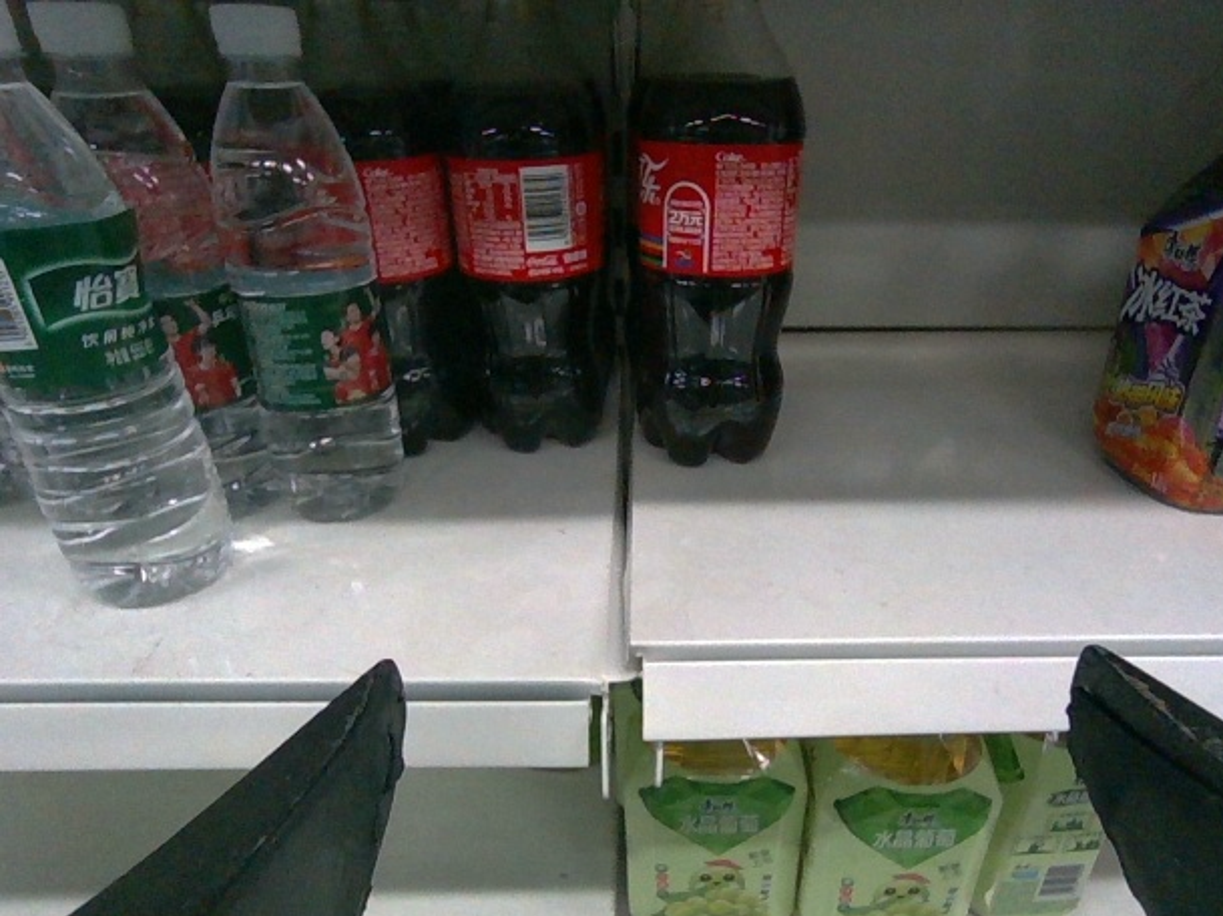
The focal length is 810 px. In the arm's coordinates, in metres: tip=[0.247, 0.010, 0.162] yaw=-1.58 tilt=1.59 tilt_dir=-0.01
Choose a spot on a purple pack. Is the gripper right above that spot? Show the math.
Purple pack: pixel (1205, 342)
Going straight down, the gripper lands: below the image
Gap right in the image ~ 0.234 m
Gap up in the image ~ 0.281 m
Image right, in the arm's axes = (cos(yaw), sin(yaw)) = (cos(-1.58), sin(-1.58)) = (-0.009, -1.000)
Image up, in the arm's axes = (-sin(yaw), cos(yaw)) = (1.000, -0.009)
Move = gap right * image right + gap up * image up = 0.234 * (-0.009, -1.000) + 0.281 * (1.000, -0.009) = (0.279, -0.237) m
Target = tip + move = (0.247, 0.010) + (0.279, -0.237) = (0.526, -0.227) m
Distance to move = sqrt(0.279**2 + (-0.237)**2) = 0.366 m
Lined up (within 0.02 m)? 0.366 >= 0.02, so no
